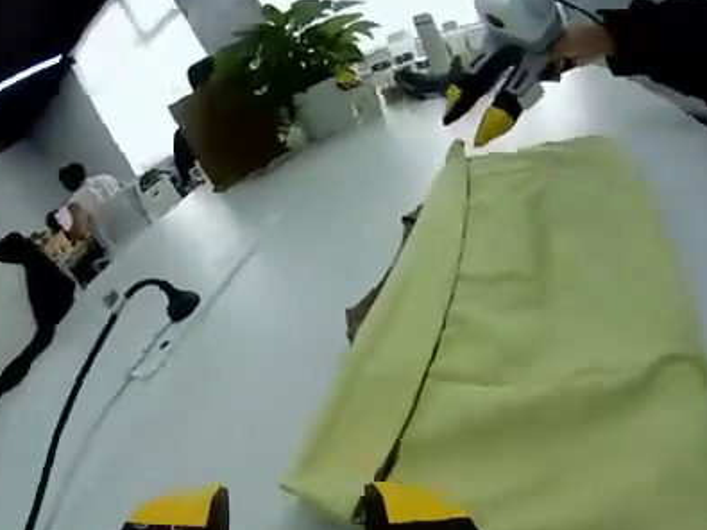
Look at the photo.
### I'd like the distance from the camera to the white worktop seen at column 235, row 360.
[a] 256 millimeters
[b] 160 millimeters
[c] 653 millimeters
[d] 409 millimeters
[a] 256 millimeters

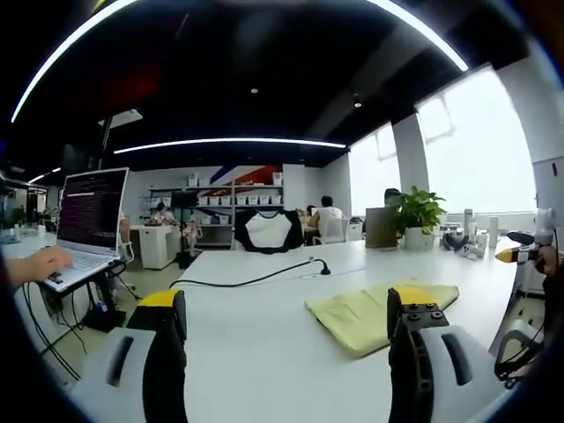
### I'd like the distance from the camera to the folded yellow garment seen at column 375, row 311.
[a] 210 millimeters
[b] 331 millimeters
[b] 331 millimeters

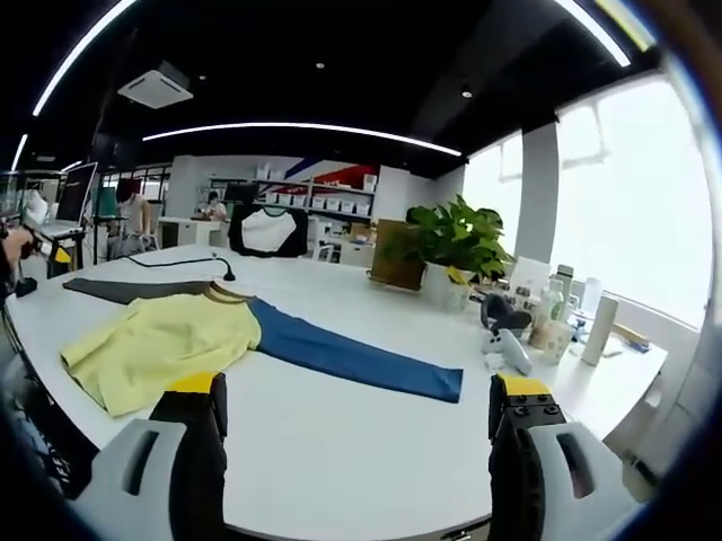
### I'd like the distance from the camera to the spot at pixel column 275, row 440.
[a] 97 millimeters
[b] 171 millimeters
[b] 171 millimeters

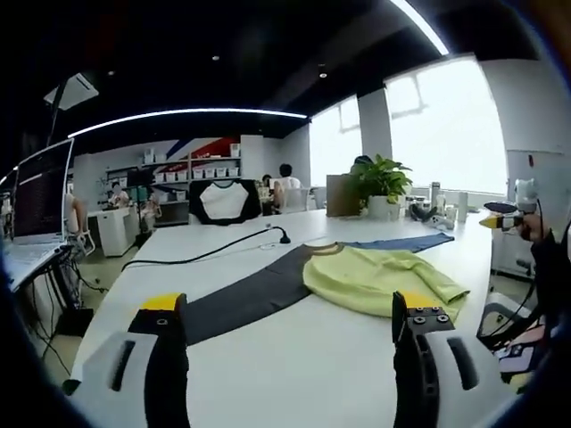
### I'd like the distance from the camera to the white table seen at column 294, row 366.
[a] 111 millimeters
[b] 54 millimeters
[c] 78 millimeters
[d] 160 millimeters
[d] 160 millimeters

